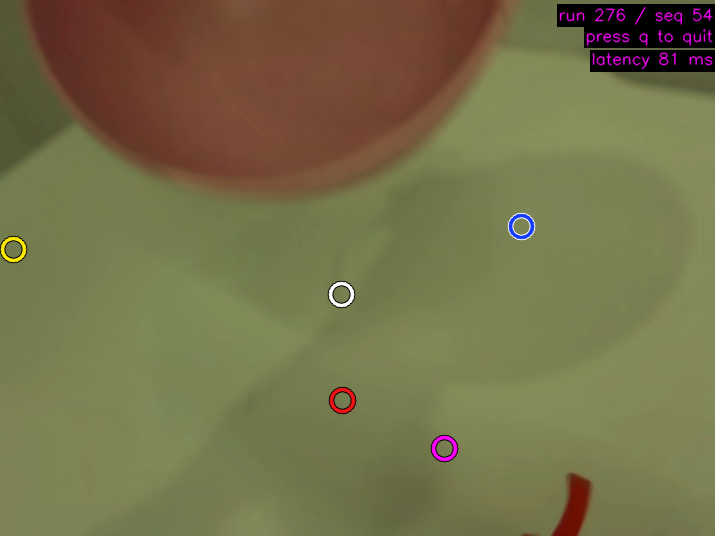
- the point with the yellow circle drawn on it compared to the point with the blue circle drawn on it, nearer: The point with the blue circle drawn on it
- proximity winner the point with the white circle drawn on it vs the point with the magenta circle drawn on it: The point with the magenta circle drawn on it
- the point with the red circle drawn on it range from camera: 12.2 inches
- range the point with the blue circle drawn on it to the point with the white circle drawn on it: 4.1 inches
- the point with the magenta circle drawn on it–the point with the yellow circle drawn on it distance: 13.7 inches
